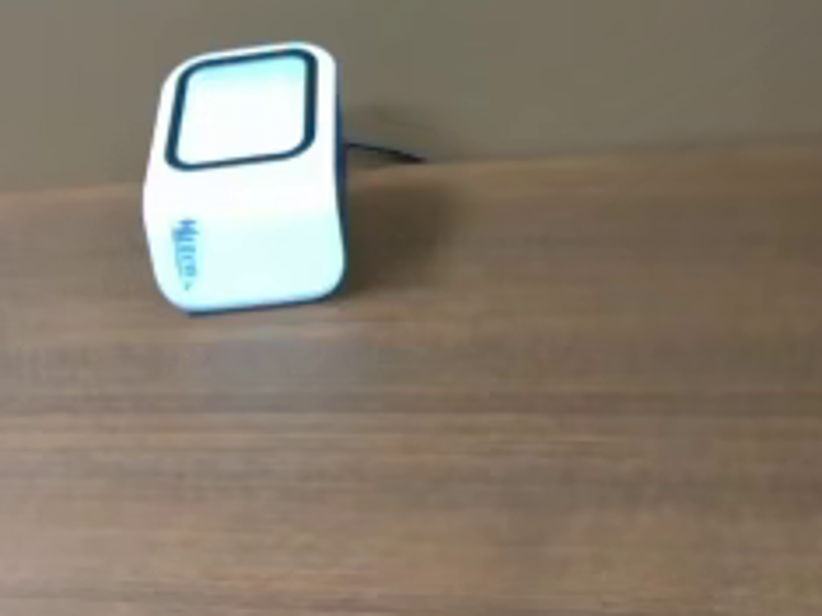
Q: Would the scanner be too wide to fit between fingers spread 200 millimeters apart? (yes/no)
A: No.
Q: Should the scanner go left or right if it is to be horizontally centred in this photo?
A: right
